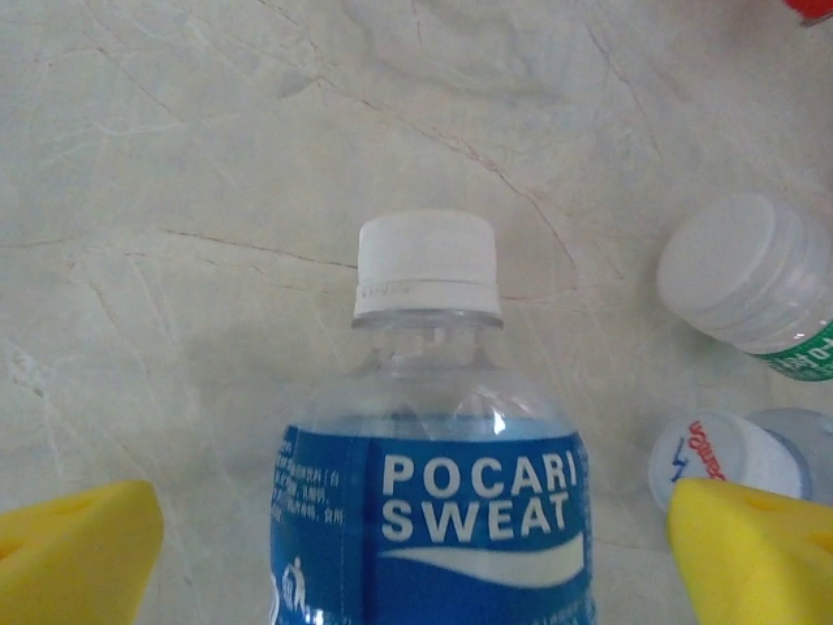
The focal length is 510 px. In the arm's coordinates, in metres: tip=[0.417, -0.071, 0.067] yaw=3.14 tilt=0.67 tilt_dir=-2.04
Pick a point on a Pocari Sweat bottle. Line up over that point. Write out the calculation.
Pocari Sweat bottle: pixel (430, 521)
Where the gripper would land: (413, 507)
Offset right in the image ≈ -0.003 m
Offset up in the image ≈ 0.002 m
Image right, in the arm's axes = (cos(yaw), sin(yaw)) = (cos(3.14), sin(3.14)) = (-1.000, 0.002)
Image up, in the arm's axes = (-sin(yaw), cos(yaw)) = (-0.002, -1.000)
Move = offset right * image right + offset up * image up = -0.003 * (-1.000, 0.002) + 0.002 * (-0.002, -1.000) = (0.003, -0.002) m
Goal = tip + move = (0.417, -0.071) + (0.003, -0.002) = (0.420, -0.073) m
Length of the move = sqrt(0.003^2 + (-0.002)^2) = 0.004 m
Already lined up (within 0.02 m)? 0.004 < 0.02, so yes
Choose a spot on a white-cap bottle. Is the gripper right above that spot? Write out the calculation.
White-cap bottle: pixel (749, 274)
Where the gripper would land: (413, 507)
Offset right in the image ≈ 0.090 m
Offset up in the image ≈ 0.048 m
Image right, in the arm's axes = (cos(yaw), sin(yaw)) = (cos(3.14), sin(3.14)) = (-1.000, 0.002)
Image up, in the arm's axes = (-sin(yaw), cos(yaw)) = (-0.002, -1.000)
Move = offset right * image right + offset up * image up = 0.090 * (-1.000, 0.002) + 0.048 * (-0.002, -1.000) = (-0.090, -0.048) m
Goal = tip + move = (0.417, -0.071) + (-0.090, -0.048) = (0.327, -0.119) m
Length of the move = sqrt((-0.090)^2 + (-0.048)^2) = 0.102 m
Lined up (within 0.02 m)? 0.102 >= 0.02, so no
